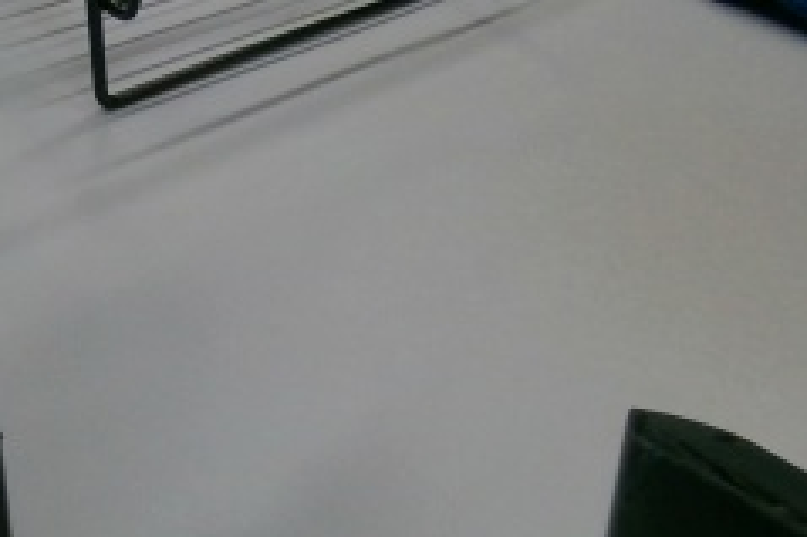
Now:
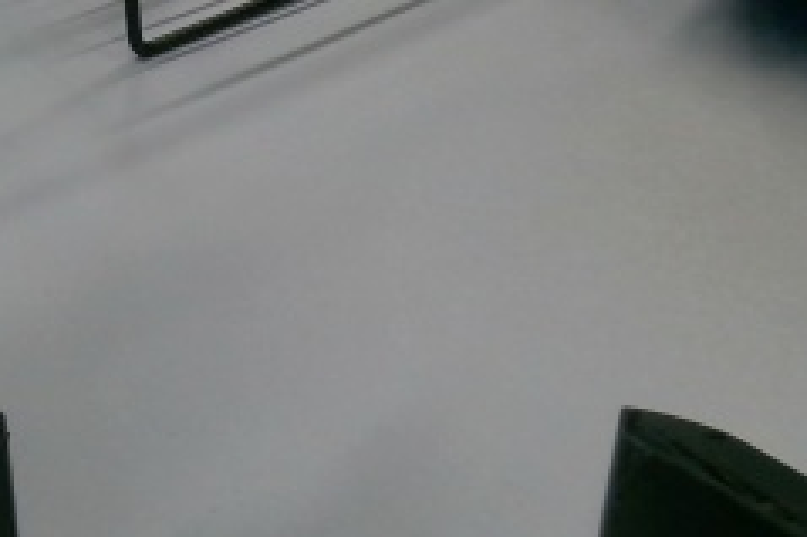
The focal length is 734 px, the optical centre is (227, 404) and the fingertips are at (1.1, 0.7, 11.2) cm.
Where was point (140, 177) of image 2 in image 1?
[105, 224]
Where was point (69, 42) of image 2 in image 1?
[35, 93]
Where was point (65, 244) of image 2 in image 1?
[32, 287]
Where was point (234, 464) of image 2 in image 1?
[206, 487]
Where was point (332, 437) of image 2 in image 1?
[300, 459]
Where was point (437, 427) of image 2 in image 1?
[400, 449]
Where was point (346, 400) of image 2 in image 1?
[310, 424]
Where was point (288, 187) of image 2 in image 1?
[250, 233]
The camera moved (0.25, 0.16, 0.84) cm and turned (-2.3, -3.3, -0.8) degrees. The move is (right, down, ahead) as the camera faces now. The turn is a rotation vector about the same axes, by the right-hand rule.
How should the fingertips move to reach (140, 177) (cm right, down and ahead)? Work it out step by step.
Match in image 1: (105, 224)
Lens distortion: small
Without the rotation = (105, 224) rotated by (2.3, 3.3, 0.8) degrees = (150, 193)
Shift in y = 193 − 177 = 16 px
Pixels from centre = 193 − 404 = -211 px
Depth = (focal length × move down − pixels from centre × move ahead) / shift = (734 × 0.16 − (-211) × 0.84) / 16 = (117.44 − (-177.24)) / 16 = 294.68 / 16 = 18.4 cm
Right of the camera = (x − centre x) × depth / focal length = (140 − 227) × 18.4 / 734 = -2.2 cm
Down from the camera = (y − centre y) × depth / focal length = (177 − 404) × 18.4 / 734 = -5.7 cm
From the fingertips = (right, down, depth) − fingertips = (-2.2, -5.7, 18.4) − (1.1, 0.7, 11.2) = (-3.3, -6.4, 7.2) cm
If I closed now, would that point be between the fingertips? no
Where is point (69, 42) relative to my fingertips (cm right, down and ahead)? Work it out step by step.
Match in image 1: (35, 93)
Lens distortion: small
Without the rotation = (35, 93) rotated by (2.3, 3.3, 0.8) degrees = (81, 60)
Shift in y = 60 − 42 = 18 px
Pixels from centre = 60 − 404 = -344 px
Depth = (focal length × move down − pixels from centre × move ahead) / shift = (734 × 0.16 − (-344) × 0.84) / 18 = (117.44 − (-288.96)) / 18 = 406.4 / 18 = 22.6 cm
Right of the camera = (x − centre x) × depth / focal length = (69 − 227) × 22.6 / 734 = -4.9 cm
Down from the camera = (y − centre y) × depth / focal length = (42 − 404) × 22.6 / 734 = -11.1 cm
From the fingertips = (right, down, depth) − fingertips = (-4.9, -11.1, 22.6) − (1.1, 0.7, 11.2) = (-6.0, -11.8, 11.4) cm
If I closed now, would that point be between the fingertips? no
